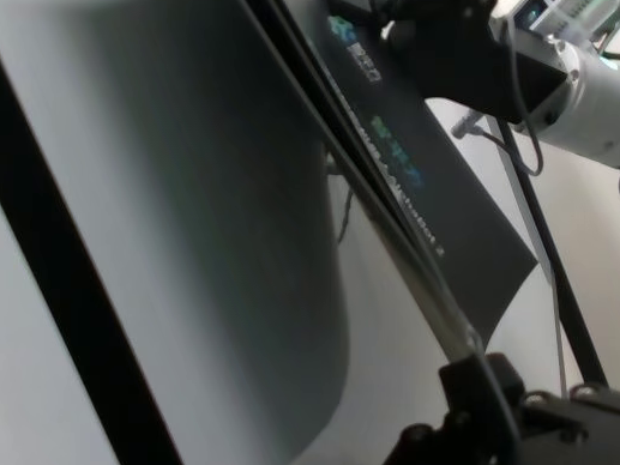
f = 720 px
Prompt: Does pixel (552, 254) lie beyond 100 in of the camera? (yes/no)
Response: No.

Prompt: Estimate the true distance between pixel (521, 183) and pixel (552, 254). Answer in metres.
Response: 0.145 m.

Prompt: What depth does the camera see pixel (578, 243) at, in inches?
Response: 58.4 in.

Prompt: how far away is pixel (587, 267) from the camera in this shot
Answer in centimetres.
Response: 148.2 cm.

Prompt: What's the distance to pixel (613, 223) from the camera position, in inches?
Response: 56.9 in.

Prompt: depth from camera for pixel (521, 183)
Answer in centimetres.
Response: 136.8 cm.

